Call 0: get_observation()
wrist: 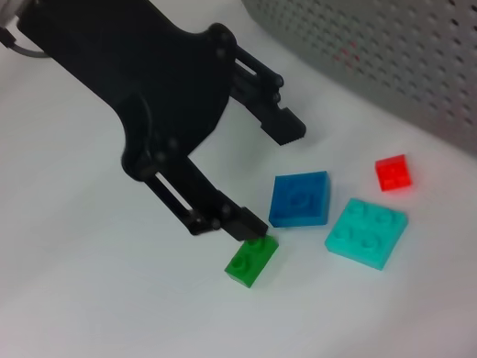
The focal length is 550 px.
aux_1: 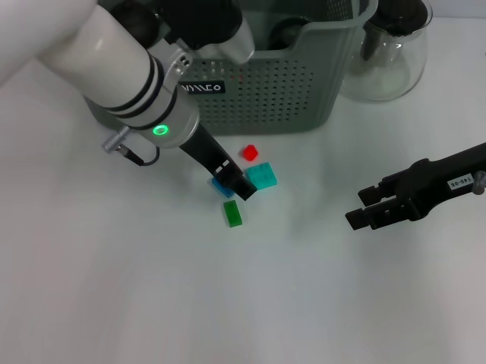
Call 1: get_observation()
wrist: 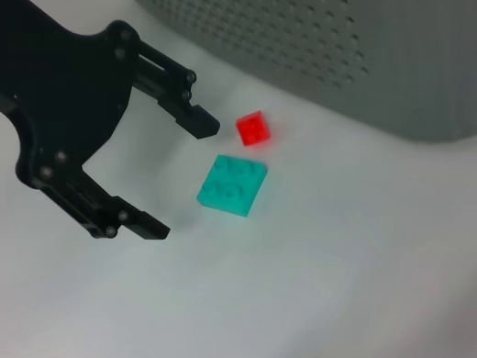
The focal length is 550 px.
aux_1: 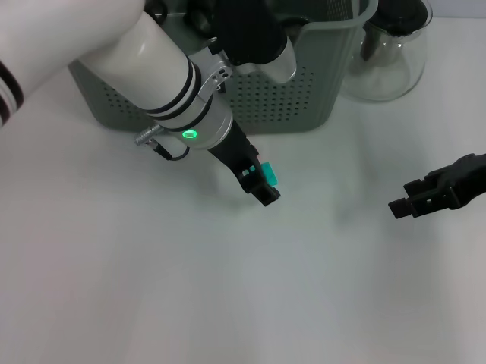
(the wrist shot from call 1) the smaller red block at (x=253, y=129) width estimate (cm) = 1.7
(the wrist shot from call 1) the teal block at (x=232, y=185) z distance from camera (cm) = 31.5
